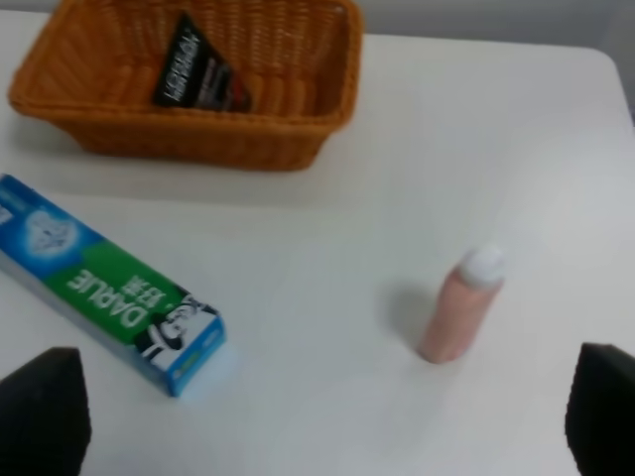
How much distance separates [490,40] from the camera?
2.423ft

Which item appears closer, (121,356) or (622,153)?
(121,356)

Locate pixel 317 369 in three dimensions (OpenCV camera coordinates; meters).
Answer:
(0.001, 0.097, 0.457)

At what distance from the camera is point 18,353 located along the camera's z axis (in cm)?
46.5

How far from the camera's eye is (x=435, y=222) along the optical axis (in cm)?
54.2

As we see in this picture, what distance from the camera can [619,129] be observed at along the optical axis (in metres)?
0.615

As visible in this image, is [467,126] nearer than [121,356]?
No

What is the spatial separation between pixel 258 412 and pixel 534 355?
0.215 meters

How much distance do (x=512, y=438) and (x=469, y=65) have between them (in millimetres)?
422

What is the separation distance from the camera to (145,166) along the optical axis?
58.3 cm

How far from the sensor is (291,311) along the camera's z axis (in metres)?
0.487

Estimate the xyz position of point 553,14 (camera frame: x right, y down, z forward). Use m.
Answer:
(0.277, -0.266, 0.704)

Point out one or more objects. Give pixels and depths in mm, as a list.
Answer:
- pink bottle (461, 306): 394 mm
- basket (199, 149): 550 mm

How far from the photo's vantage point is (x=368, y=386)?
0.448 m

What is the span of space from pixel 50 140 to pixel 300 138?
0.269 meters

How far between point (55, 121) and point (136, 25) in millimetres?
169

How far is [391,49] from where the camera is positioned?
69.5cm

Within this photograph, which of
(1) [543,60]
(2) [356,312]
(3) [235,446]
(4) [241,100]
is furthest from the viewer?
(1) [543,60]
